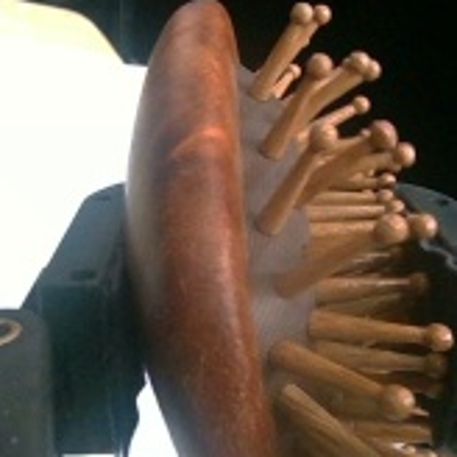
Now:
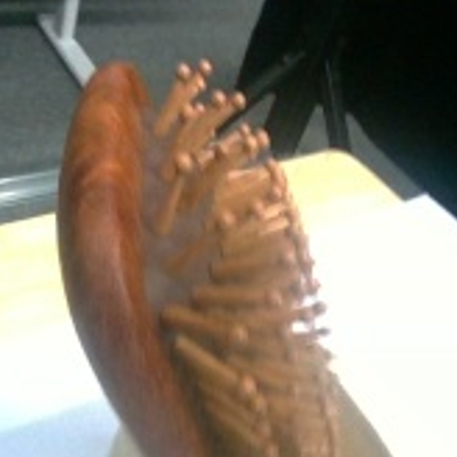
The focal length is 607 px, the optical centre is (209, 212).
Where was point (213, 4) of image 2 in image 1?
out of view
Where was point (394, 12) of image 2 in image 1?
out of view
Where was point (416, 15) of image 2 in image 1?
out of view
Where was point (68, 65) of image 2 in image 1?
out of view
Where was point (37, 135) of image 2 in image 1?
out of view
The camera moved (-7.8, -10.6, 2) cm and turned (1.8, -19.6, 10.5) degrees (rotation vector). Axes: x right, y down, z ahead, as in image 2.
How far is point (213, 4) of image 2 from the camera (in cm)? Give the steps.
Match in image 1: out of view, so can't triangulate
Estimated depth ≈ 224.9 cm
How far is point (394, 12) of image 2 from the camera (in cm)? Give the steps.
Match in image 1: out of view, so can't triangulate
Estimated depth ≈ 131.3 cm
